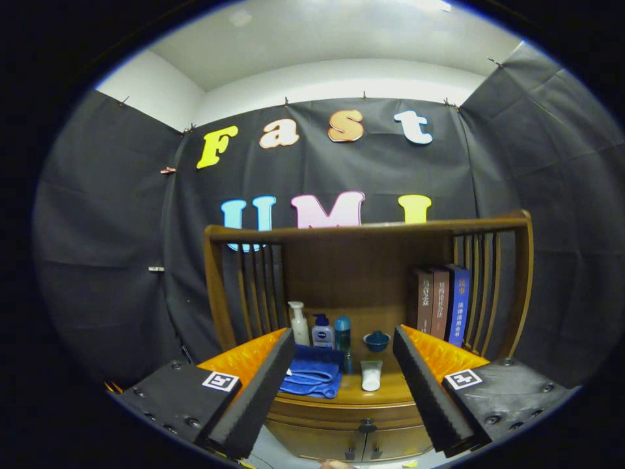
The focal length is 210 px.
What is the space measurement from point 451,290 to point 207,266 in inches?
20.37

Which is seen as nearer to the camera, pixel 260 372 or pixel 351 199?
pixel 260 372

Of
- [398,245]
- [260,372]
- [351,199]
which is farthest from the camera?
[351,199]

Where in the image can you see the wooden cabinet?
(346, 417)

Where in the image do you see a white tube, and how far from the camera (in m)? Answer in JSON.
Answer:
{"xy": [370, 376], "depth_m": 0.353}

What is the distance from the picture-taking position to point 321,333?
1.721 ft

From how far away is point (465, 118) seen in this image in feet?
2.67

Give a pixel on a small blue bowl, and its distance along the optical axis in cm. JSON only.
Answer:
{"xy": [376, 339], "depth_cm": 48.9}

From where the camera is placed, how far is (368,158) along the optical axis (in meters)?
0.95

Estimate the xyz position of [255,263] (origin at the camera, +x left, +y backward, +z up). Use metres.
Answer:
(0.137, -0.491, -0.077)

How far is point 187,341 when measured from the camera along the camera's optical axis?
110.8 centimetres

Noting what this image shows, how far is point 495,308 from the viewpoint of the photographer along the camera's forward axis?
0.970 ft

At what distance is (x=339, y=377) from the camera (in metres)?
0.37

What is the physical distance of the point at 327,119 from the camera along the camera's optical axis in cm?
104.4

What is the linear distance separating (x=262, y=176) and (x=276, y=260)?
25.79 inches

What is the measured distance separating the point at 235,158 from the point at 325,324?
1.16 metres

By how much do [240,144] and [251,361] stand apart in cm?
138.2

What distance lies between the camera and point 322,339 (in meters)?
0.52

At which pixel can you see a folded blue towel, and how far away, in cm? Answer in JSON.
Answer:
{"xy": [313, 378], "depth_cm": 33.4}

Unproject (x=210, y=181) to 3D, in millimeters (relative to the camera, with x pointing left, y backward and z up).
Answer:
(648, -1193, 380)

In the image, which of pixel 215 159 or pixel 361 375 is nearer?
pixel 361 375
